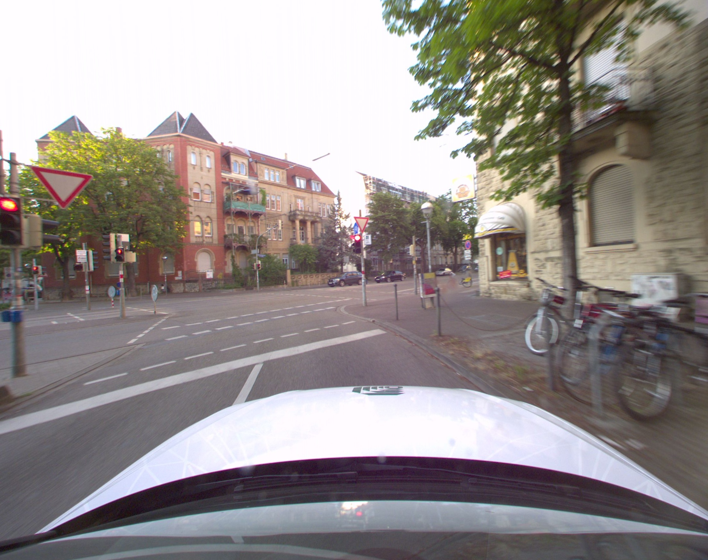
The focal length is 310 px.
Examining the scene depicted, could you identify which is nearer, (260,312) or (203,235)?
(260,312)

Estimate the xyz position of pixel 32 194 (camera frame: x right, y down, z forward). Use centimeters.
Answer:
(-2643, -701, 2704)

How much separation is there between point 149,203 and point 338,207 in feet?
71.6

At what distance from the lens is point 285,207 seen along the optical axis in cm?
4366

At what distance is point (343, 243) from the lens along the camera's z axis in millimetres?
42392

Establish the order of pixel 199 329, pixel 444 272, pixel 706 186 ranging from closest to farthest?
1. pixel 706 186
2. pixel 199 329
3. pixel 444 272

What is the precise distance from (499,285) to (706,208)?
618 cm

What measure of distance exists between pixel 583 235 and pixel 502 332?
15.0 feet

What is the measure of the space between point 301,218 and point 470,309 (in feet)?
120

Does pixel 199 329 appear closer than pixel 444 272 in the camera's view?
Yes

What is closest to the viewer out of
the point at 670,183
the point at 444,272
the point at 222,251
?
the point at 670,183

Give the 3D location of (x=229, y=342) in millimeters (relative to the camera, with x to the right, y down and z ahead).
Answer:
(-2894, 1434, 7502)

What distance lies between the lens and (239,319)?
37.8 ft

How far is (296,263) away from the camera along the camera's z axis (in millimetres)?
43115

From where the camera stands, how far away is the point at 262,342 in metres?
7.20

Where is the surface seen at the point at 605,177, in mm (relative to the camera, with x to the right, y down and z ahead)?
(6631, -2655, 7642)

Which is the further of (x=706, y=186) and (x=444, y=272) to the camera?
(x=444, y=272)

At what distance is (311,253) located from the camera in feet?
130

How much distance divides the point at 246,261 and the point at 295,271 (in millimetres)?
6305

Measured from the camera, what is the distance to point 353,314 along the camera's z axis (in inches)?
449

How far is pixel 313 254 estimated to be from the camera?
40086 mm

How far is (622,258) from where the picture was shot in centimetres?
711

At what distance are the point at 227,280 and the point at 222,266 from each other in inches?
106
